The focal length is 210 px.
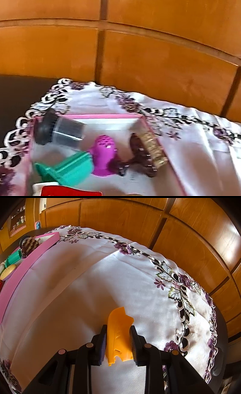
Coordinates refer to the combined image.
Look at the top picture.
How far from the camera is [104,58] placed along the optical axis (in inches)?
21.13

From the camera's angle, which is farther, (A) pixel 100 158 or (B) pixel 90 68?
(B) pixel 90 68

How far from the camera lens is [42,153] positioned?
0.274m

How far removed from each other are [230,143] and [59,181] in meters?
0.387

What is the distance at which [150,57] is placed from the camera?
524mm

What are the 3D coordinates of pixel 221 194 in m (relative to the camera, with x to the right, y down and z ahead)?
(0.170, 0.138, 0.275)

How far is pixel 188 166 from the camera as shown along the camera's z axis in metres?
0.316

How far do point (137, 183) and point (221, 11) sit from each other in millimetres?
460

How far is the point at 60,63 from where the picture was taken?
54.7cm

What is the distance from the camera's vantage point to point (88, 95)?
0.459 meters

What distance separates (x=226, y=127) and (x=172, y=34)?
26.1 centimetres

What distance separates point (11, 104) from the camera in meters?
0.398

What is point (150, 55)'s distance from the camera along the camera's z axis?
522 millimetres

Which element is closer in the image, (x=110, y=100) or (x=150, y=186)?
(x=150, y=186)

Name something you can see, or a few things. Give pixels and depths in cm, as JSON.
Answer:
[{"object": "grey jar", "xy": [60, 132], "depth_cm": 27.4}, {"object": "purple stopper", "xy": [105, 157], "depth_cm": 26.1}, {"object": "brown comb", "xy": [145, 154], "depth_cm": 24.4}]

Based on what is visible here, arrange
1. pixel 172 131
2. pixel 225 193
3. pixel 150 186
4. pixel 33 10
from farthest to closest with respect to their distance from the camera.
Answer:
pixel 33 10 > pixel 172 131 > pixel 225 193 > pixel 150 186

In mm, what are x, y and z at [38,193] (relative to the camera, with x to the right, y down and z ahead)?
(-84, 97, 181)

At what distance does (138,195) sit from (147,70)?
37.8 cm
